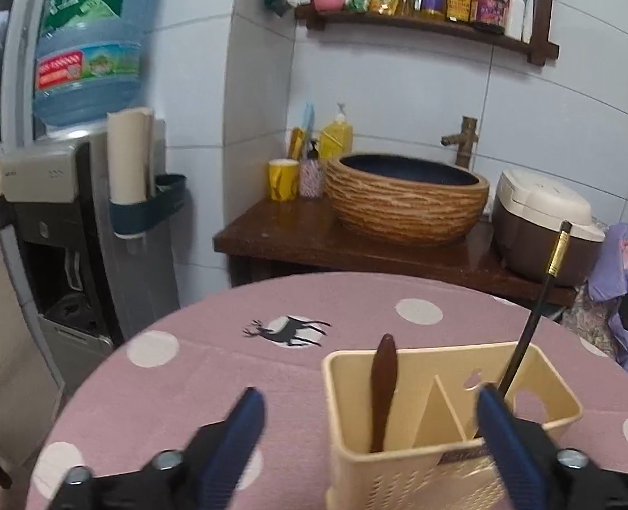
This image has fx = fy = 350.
- Work out how far pixel 411,139 is from the camera's viewpoint.
- 97.8 centimetres
- What distance is pixel 607,330 from the camera at?
- 54.3 centimetres
- Which is closer to where the photo was taken from, pixel 587,446 or pixel 401,467?
- Pixel 401,467
- Can you measure pixel 401,467 to pixel 232,359?
- 29.5 centimetres
